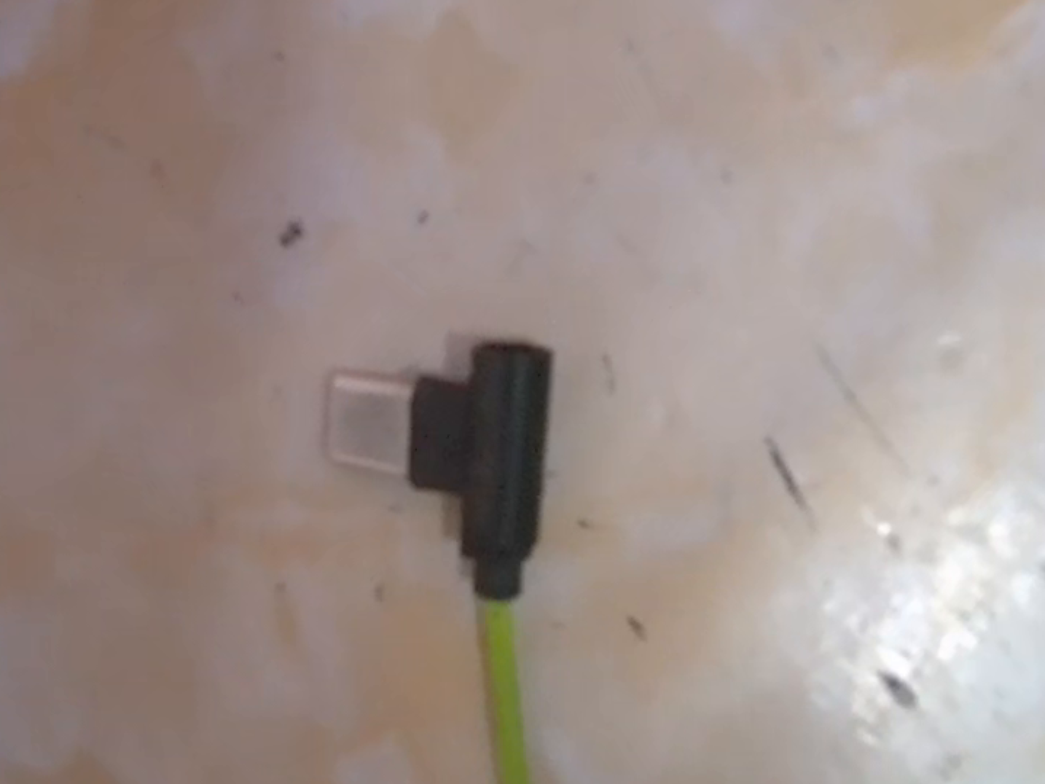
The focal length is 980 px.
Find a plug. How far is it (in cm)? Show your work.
Location: (456, 437)
Opposite edges: (330, 456), (542, 473)
Apparent size = sqrt((542 - 330)**2 + (473 - 456)**2) = 213 px
Physical size ~ 2.0 cm
Distance = focal length * physical size / apparent size = 980 * 2.0 / 213 = 9.2 cm
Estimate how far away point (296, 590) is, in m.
0.093
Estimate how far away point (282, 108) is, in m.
0.089
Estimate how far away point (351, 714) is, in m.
0.094
